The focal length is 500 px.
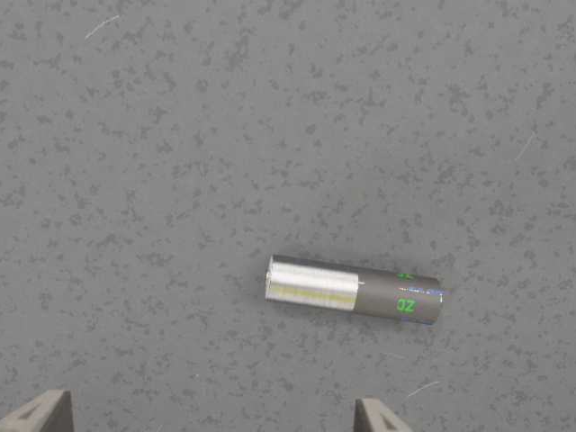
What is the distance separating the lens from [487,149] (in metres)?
0.194

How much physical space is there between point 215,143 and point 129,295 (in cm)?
7.3

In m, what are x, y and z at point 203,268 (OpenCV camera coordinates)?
(-0.034, 0.021, 0.200)

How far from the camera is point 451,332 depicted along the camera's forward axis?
211 millimetres

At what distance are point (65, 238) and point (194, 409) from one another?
3.64 inches

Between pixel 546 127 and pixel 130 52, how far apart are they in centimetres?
15.8

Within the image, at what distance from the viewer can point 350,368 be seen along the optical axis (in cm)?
21.3

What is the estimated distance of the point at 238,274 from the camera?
20.1 centimetres

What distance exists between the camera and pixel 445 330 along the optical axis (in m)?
0.211

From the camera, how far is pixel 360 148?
19.1cm

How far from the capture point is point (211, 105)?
18.5 centimetres

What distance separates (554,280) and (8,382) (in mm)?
234

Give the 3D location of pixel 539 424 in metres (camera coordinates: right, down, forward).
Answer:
(0.109, 0.091, 0.224)

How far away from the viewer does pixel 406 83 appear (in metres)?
0.186
